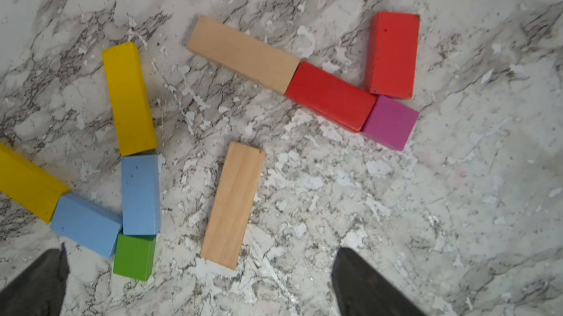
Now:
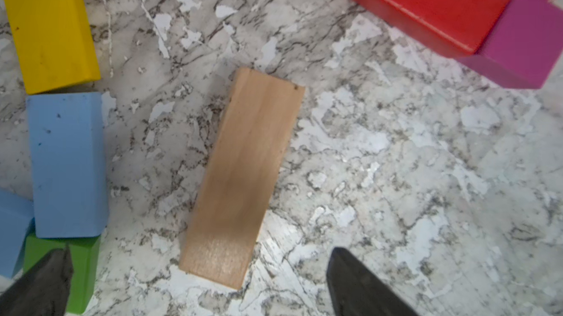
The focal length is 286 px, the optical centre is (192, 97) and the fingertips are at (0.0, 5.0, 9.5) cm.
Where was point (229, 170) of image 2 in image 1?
[225, 199]
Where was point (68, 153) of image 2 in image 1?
[141, 188]
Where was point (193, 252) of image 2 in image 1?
[209, 250]
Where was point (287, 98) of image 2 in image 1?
[256, 158]
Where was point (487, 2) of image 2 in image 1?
[362, 104]
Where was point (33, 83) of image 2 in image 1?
[125, 150]
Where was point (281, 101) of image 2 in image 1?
[252, 160]
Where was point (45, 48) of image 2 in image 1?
[131, 133]
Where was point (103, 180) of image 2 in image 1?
[158, 204]
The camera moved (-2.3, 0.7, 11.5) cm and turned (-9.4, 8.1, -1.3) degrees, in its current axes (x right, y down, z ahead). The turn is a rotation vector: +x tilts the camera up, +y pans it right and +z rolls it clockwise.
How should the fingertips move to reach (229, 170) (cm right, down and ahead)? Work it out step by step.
Same point in image 1: (225, 199)
Lens distortion: small
Corrected for the turn = (225, 199) rotated by (9.4, -8.1, 1.3) degrees = (182, 148)
Shift in x = 182 - 229 = -47 px
Pixels from centre = 182 - 192 = -10 px
Depth = (focal length * move right - pixels from centre * move ahead) / shift = (286 * (-2.3) - (-10) * 11.5) / (-47) = (-657.8 - (-115)) / (-47) = -542.8 / (-47) = 11.5 cm
Right of the camera: about 1.5 cm
Down from the camera: about 2.8 cm
Offset = (right, down, depth) - fingertips = (1.5, 2.8, 11.5) - (0.0, 5.0, 9.5) = (1.5, -2.2, 2.0) cm
Would closing now pinch that exact spot? no
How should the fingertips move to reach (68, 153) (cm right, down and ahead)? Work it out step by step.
Same point in image 1: (141, 188)
Lens distortion: small
Corrected for the turn = (141, 188) rotated by (9.4, -8.1, 1.3) degrees = (99, 139)
Shift in x = 99 - 68 = 31 px
Pixels from centre = 99 - 192 = -93 px
Depth = (focal length * move right - pixels from centre * move ahead) / shift = (286 * (-2.3) - (-93) * 11.5) / 31 = (-657.8 - (-1069.5)) / 31 = 411.7 / 31 = 13.3 cm
Right of the camera: about -5.8 cm
Down from the camera: about 2.4 cm
Offset = (right, down, depth) - fingertips = (-5.8, 2.4, 13.3) - (0.0, 5.0, 9.5) = (-5.8, -2.6, 3.8) cm
Would closing now pinch that exact spot? no
